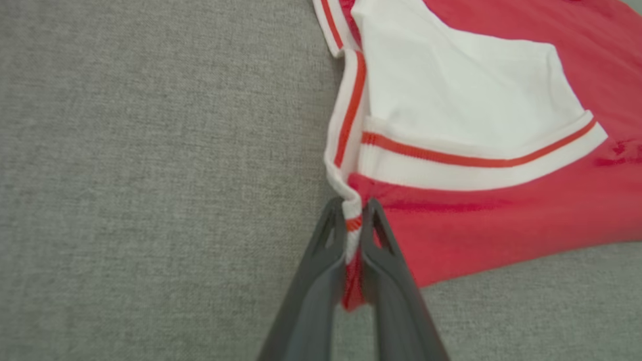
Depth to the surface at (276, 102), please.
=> 143 millimeters.
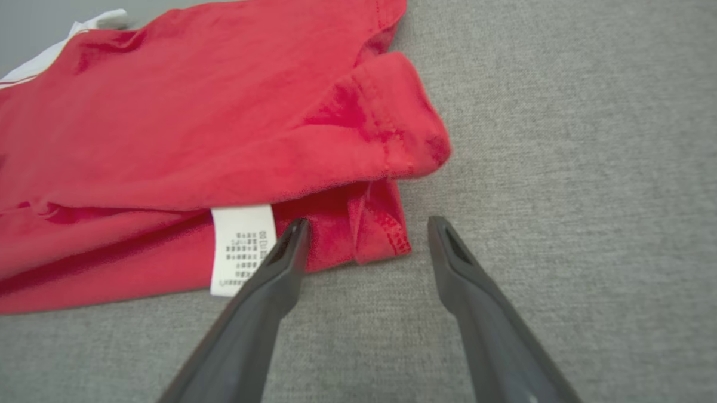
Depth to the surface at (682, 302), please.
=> 83 millimeters.
